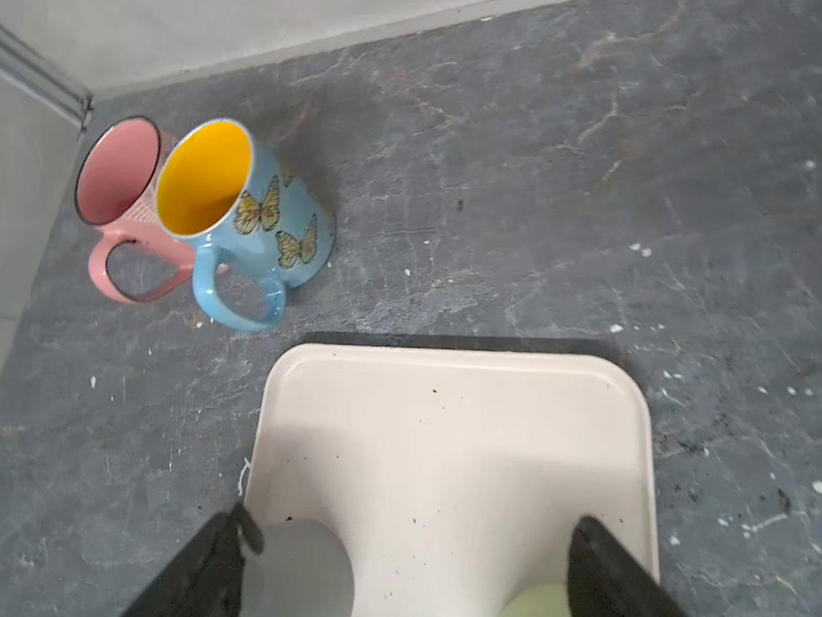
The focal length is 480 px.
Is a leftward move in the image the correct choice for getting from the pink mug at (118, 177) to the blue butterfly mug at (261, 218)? no
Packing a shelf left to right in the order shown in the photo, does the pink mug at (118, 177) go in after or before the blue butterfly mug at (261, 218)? before
